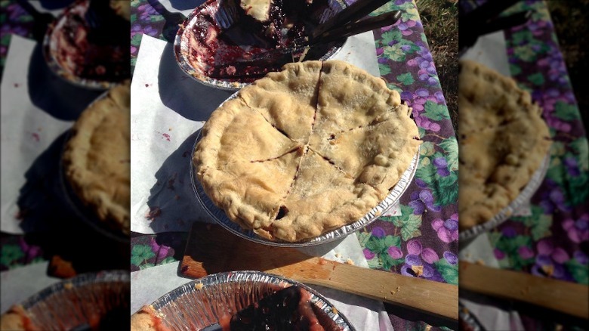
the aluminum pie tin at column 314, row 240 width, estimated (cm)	20.5
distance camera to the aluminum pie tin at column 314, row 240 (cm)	48.8
